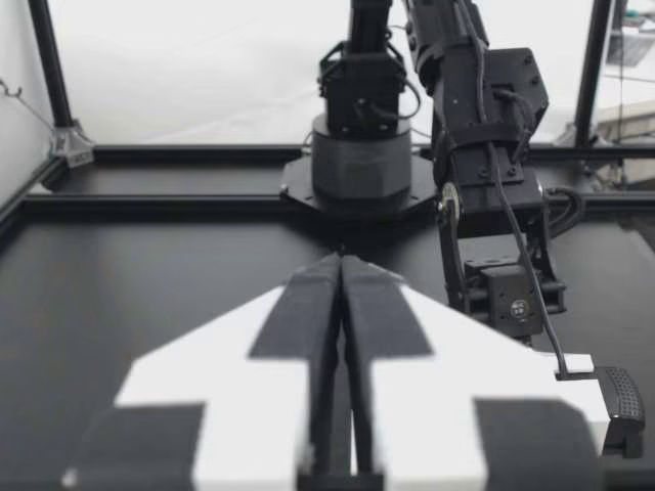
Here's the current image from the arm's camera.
How far does the surface at (221, 291) lie from the point of view of this shot?
Answer:
624 mm
Distance from camera: which is greater, the surface at (248, 219) or the surface at (88, 400)?
Answer:
the surface at (248, 219)
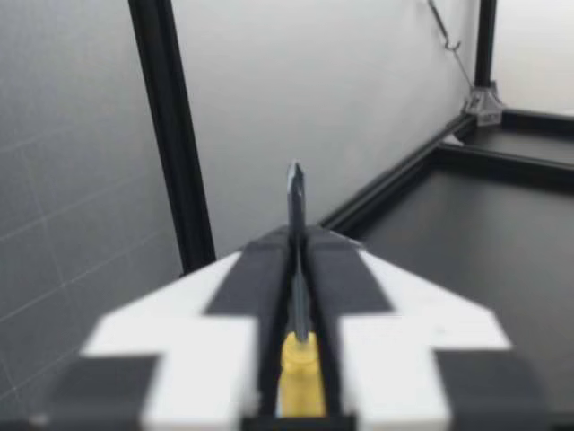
How far does the surface at (180, 30) lie from the point of view of this shot?
Answer:
386 mm
Distance from camera: which is greater, the surface at (51, 23) or the surface at (512, 65)?
Answer:
the surface at (512, 65)
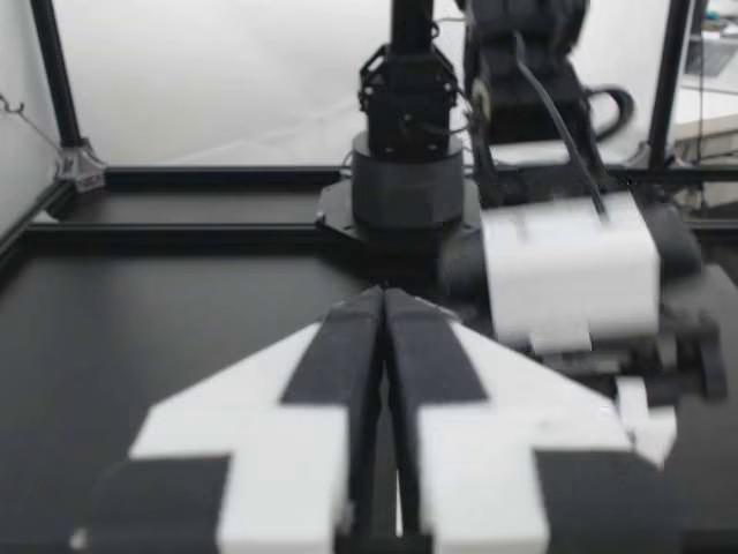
How far does the surface at (276, 289) lie from the point of view of this shot?
Answer:
685 mm
Distance from camera: which is greater, the surface at (409, 97) or the surface at (6, 141)?
Answer:
the surface at (6, 141)
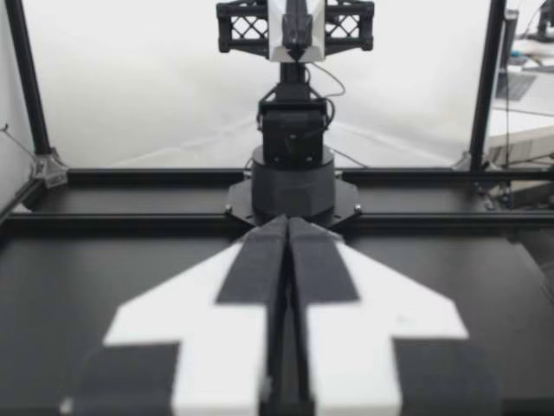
How far does the surface at (373, 146) lie from the point of view of this shot?
Answer:
979 mm
Distance from camera: which is greater, the surface at (497, 230) or the surface at (357, 187)?
Answer:
the surface at (357, 187)
